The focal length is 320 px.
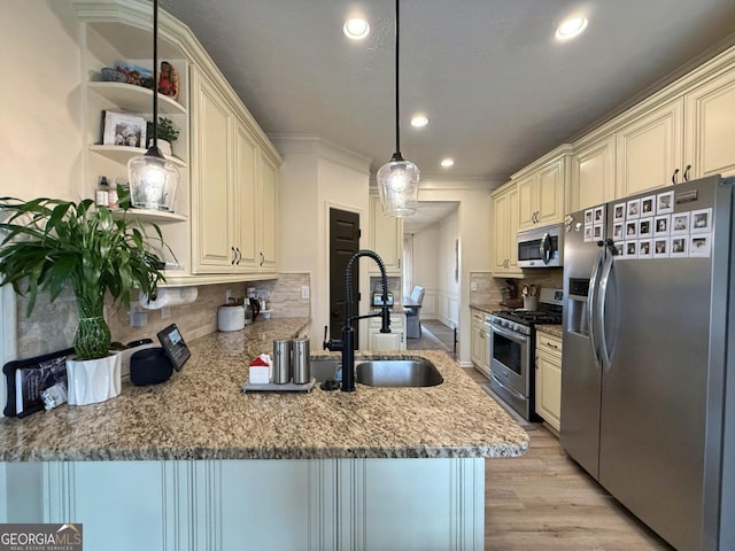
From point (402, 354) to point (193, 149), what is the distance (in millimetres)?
1501

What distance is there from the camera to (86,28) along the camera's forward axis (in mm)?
1367

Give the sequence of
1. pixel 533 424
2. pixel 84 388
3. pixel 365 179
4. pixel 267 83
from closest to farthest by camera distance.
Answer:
pixel 84 388, pixel 267 83, pixel 533 424, pixel 365 179

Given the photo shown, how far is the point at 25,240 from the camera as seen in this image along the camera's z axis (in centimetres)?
111

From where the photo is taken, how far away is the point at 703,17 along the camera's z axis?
5.45 feet

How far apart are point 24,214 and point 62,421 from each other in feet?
2.20

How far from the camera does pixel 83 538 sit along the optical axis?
95 cm

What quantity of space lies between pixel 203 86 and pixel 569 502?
126 inches

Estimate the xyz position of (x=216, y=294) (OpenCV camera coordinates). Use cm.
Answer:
(-124, 16, 267)

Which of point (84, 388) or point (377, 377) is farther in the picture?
point (377, 377)

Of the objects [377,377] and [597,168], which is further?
[597,168]

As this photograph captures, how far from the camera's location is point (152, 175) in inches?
50.1

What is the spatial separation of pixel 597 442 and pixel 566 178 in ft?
7.36

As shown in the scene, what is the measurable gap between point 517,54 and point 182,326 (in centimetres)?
271

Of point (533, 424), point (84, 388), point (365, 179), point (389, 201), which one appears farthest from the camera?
point (365, 179)

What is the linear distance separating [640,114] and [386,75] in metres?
1.75

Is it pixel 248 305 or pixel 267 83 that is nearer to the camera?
pixel 267 83

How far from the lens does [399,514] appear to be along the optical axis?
98 cm

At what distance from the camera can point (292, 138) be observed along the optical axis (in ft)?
10.7

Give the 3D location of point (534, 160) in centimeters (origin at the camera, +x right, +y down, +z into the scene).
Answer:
(204, -141, 395)

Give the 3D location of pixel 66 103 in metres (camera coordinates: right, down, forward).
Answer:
(-1.20, -0.68, 1.29)

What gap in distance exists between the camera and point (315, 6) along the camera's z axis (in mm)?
1598

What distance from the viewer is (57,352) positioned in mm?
1168
